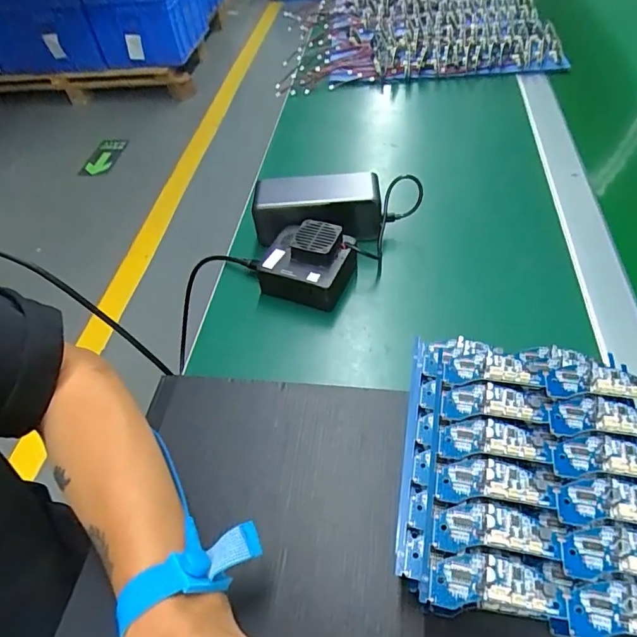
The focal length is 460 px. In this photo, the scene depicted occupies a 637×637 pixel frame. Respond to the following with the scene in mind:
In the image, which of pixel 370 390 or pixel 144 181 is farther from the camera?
pixel 144 181

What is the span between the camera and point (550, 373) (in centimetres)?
30.6

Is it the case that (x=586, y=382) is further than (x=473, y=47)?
No

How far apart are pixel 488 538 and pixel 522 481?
3.9cm

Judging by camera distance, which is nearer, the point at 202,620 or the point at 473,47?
the point at 202,620

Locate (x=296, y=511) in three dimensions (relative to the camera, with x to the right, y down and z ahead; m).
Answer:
(-0.015, 0.131, 0.314)

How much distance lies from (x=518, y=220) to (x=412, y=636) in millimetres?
392

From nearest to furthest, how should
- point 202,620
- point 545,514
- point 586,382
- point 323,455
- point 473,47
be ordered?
1. point 202,620
2. point 545,514
3. point 586,382
4. point 323,455
5. point 473,47

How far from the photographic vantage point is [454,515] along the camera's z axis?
0.258 m

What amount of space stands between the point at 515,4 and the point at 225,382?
2.730ft

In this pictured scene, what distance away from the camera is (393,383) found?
0.375 meters

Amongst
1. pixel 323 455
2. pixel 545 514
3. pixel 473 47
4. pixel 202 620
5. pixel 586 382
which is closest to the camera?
pixel 202 620

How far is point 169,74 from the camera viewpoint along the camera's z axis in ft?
6.989

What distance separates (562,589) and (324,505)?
0.146m

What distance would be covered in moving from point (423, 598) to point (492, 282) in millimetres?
335

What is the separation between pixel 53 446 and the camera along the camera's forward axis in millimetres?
304

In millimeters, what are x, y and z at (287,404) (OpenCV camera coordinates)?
(-25, 69, 368)

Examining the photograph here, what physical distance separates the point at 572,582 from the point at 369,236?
1.149ft

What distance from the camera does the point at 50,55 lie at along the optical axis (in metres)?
2.130

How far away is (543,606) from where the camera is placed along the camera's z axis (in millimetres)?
225

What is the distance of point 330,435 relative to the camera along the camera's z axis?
354 mm

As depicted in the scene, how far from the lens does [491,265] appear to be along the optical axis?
48.8cm

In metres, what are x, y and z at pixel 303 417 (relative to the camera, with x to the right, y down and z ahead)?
(-0.012, 0.077, 0.361)
